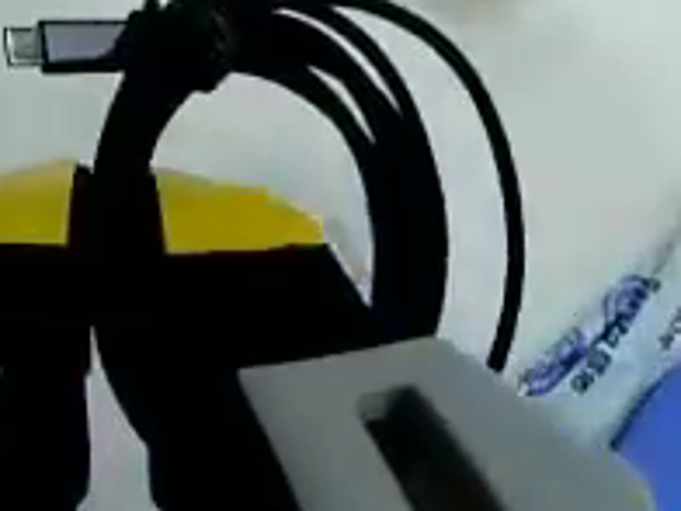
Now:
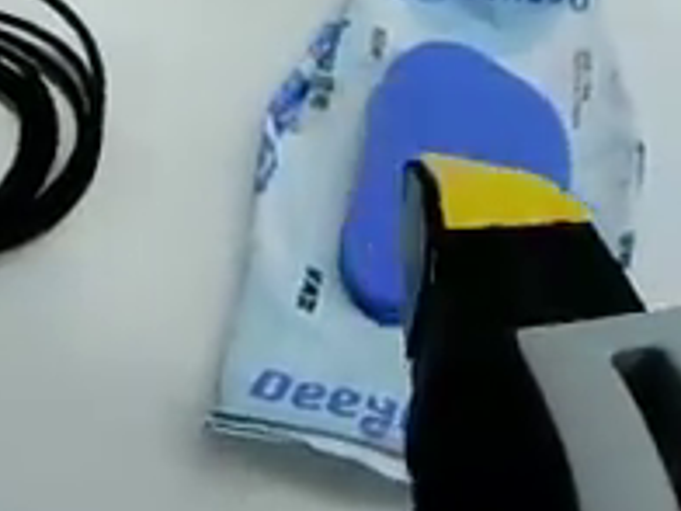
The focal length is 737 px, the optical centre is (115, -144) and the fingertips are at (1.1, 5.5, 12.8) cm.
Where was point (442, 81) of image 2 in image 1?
out of view
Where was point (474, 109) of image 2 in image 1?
out of view
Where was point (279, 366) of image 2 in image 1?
out of view
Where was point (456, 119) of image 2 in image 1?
out of view
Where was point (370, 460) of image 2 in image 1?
out of view
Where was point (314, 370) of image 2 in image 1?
out of view
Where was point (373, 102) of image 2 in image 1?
[636, 406]
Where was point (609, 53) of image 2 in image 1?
out of view
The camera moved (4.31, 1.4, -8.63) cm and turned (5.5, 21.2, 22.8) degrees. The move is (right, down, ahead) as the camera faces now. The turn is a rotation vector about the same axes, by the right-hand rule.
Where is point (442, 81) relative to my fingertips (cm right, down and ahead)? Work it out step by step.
Match in image 1: out of view, so can't triangulate
Estimated depth ≈ 23.4 cm
Right of the camera ≈ 11.6 cm
Down from the camera ≈ 8.0 cm
Offset = (right, down, depth) − fingertips = (11.6, 8.0, 23.4) − (1.1, 5.5, 12.8) = (10.5, 2.5, 10.6) cm
Between the fingers? no
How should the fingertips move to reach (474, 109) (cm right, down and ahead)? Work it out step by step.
Match in image 1: out of view, so can't triangulate
Estimated depth ≈ 22.1 cm
Right of the camera ≈ 12.3 cm
Down from the camera ≈ 8.7 cm
Offset = (right, down, depth) − fingertips = (12.3, 8.7, 22.1) − (1.1, 5.5, 12.8) = (11.2, 3.2, 9.3) cm
Between the fingers? no
